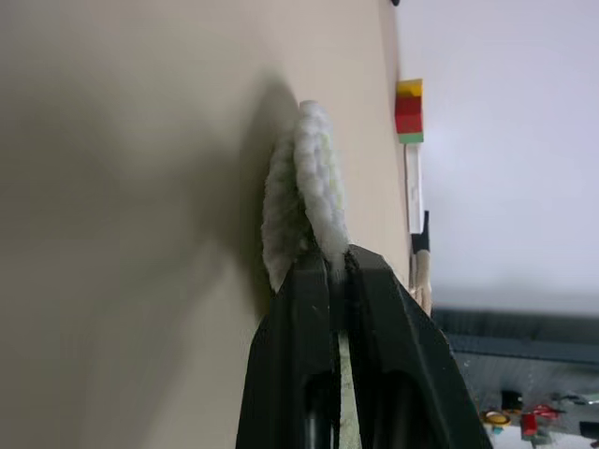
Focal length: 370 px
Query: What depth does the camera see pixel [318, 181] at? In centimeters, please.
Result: 9.6
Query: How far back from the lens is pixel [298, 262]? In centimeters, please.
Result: 7.7
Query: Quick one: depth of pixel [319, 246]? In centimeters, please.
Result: 8.7
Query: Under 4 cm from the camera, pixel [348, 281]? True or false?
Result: False
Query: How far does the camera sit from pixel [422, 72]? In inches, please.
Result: 25.1
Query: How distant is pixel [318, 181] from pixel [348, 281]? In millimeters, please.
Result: 29
